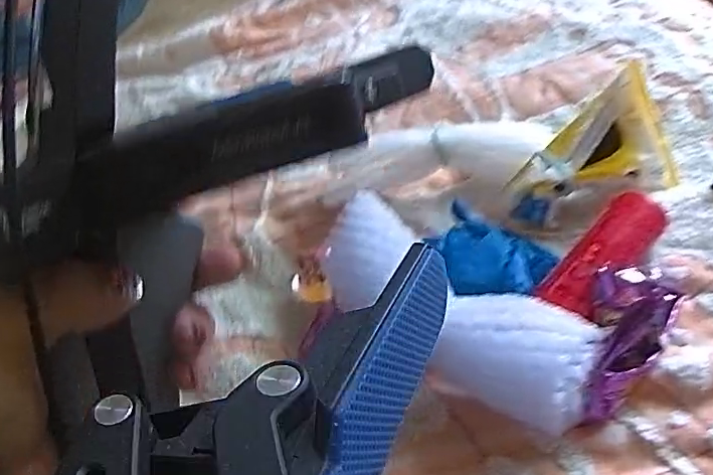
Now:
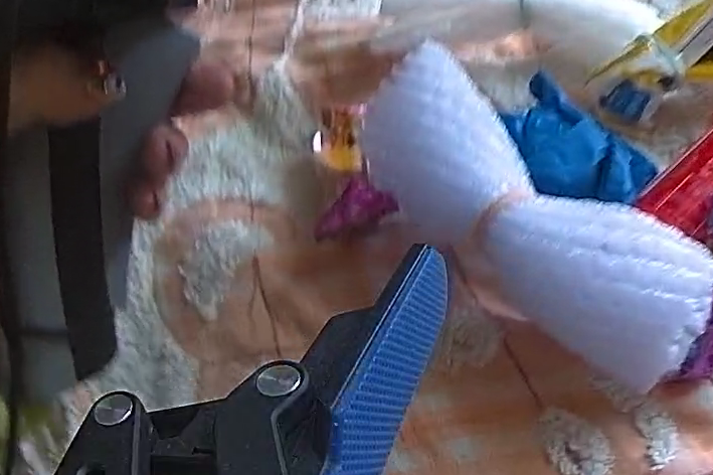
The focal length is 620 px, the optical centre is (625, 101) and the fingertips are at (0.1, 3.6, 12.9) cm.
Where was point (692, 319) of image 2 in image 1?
[574, 373]
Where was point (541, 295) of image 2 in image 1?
[469, 371]
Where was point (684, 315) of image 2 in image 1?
[570, 371]
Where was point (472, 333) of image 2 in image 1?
[426, 409]
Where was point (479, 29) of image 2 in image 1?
[408, 172]
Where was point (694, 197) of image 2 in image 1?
[580, 278]
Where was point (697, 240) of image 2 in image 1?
[581, 312]
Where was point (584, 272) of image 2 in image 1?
[499, 349]
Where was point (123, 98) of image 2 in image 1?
[142, 295]
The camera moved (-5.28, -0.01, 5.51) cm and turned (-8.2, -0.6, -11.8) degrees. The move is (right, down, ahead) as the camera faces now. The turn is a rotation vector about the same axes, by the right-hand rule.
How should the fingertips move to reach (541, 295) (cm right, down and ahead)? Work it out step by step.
Same point in image 1: (469, 371)
Lens distortion: too large to triangulate
Estimated depth ≈ 16.9 cm
Right of the camera ≈ -2.4 cm
Down from the camera ≈ 5.5 cm
From the fingertips = (right, down, depth) - fingertips = (-2.4, 5.5, 16.9) - (0.1, 3.6, 12.9) = (-2.5, 1.9, 4.0) cm
Between the fingers? no
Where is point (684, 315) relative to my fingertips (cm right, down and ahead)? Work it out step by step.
Same point in image 1: (570, 371)
Lens distortion: too large to triangulate
Estimated depth ≈ 16.4 cm
Right of the camera ≈ 1.6 cm
Down from the camera ≈ 5.9 cm
From the fingertips = (right, down, depth) - fingertips = (1.6, 5.9, 16.4) - (0.1, 3.6, 12.9) = (1.5, 2.3, 3.5) cm
Between the fingers? no
